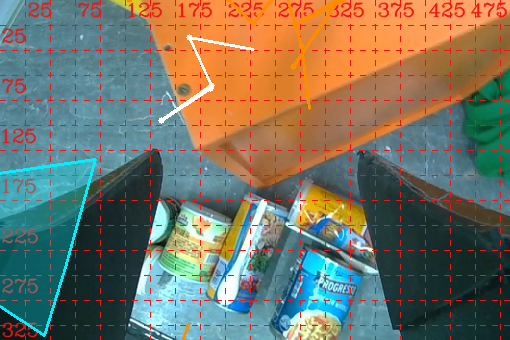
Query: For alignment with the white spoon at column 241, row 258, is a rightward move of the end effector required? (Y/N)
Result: N
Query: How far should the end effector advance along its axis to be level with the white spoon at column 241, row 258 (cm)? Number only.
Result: 6.9
